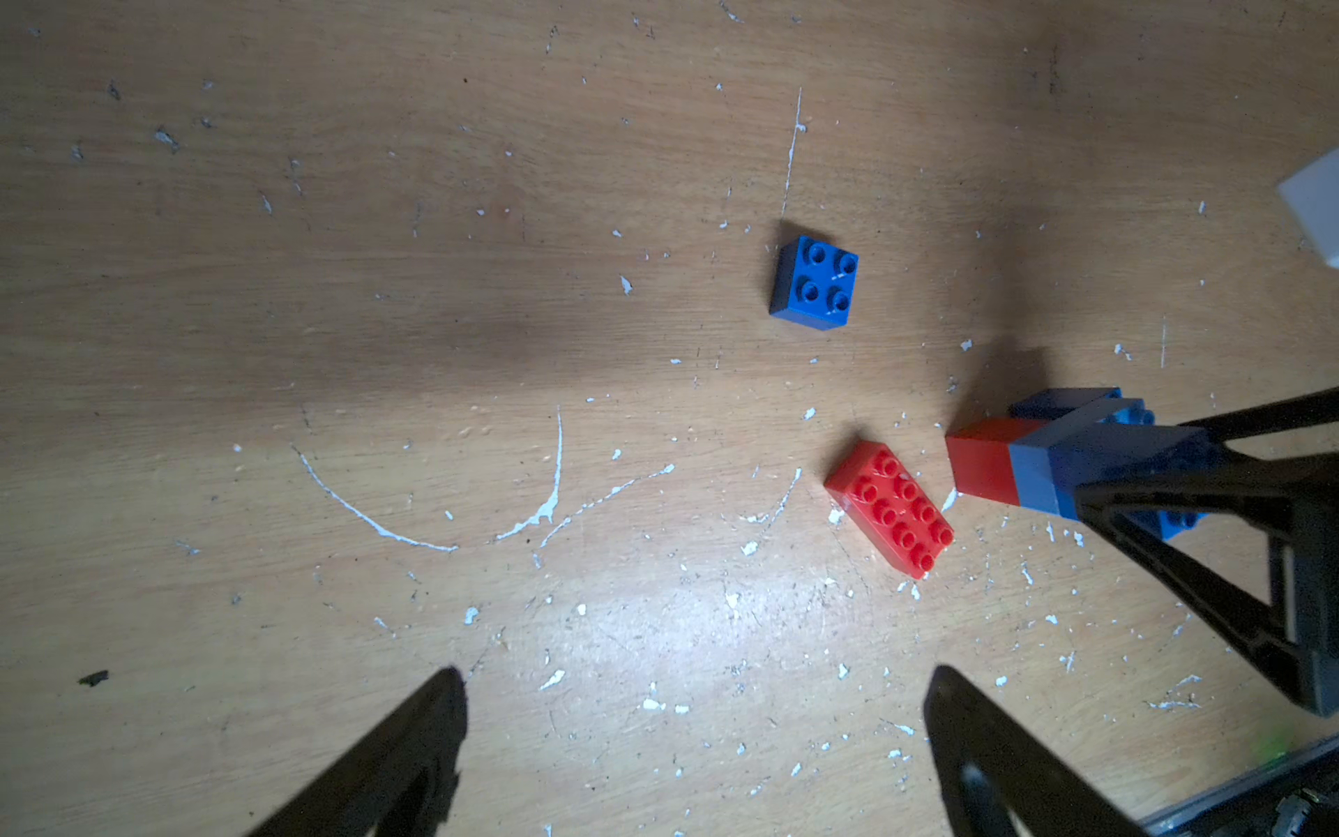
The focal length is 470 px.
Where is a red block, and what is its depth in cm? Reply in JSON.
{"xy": [872, 486], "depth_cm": 23.1}
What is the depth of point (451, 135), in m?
0.189
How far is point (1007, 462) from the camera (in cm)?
23.7
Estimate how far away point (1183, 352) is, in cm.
31.9
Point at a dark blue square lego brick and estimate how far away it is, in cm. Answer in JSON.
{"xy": [816, 268], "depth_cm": 21.8}
